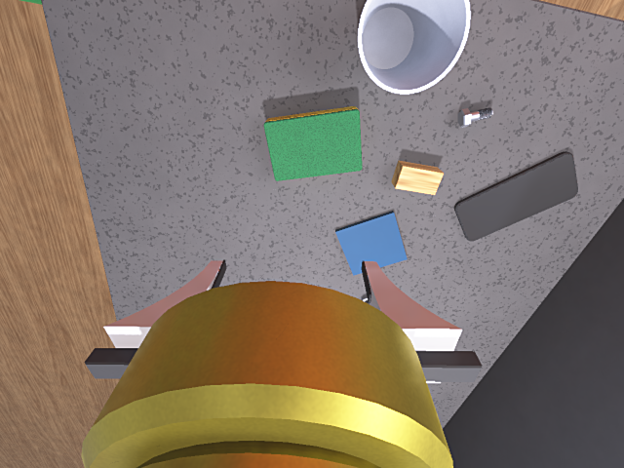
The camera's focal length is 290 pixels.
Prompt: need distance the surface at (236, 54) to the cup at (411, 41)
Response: 19.4 centimetres

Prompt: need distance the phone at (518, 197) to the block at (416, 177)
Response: 15.7 centimetres

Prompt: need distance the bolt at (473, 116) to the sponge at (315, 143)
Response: 19.0 centimetres

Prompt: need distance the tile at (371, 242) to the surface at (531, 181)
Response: 22.8 centimetres

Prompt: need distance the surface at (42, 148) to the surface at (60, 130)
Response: 11.4 centimetres

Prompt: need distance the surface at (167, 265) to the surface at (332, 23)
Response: 41.6 centimetres

